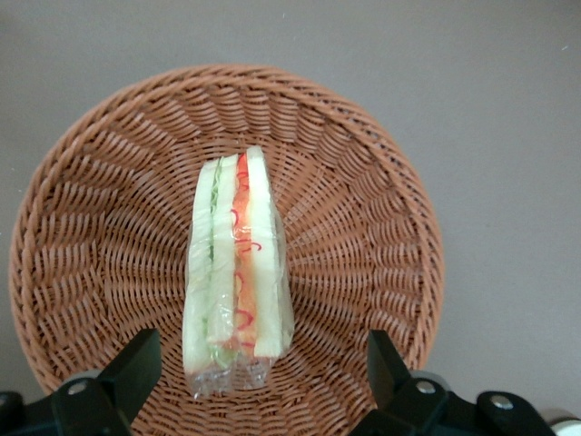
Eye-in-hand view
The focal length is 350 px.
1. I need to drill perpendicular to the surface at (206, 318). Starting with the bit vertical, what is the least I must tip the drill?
about 27 deg
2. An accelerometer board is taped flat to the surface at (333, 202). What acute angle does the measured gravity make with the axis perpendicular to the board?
about 4 deg
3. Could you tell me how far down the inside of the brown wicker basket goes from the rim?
about 4.7 centimeters
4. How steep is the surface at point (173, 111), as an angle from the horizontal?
about 62 deg
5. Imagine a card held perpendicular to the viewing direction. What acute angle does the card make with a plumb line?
about 85 deg
